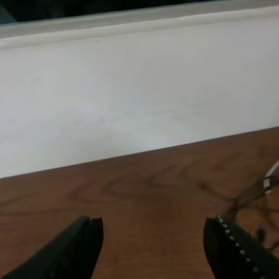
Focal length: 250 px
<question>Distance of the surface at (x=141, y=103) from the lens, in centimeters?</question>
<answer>61.6 cm</answer>
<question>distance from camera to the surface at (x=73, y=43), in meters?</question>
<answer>0.488 m</answer>
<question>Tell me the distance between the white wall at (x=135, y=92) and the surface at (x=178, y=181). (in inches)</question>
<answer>10.2 in</answer>
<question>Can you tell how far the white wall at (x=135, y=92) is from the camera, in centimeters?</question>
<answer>59.1 cm</answer>
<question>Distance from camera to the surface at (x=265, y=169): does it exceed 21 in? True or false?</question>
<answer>true</answer>
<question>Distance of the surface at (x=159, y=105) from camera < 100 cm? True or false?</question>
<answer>true</answer>
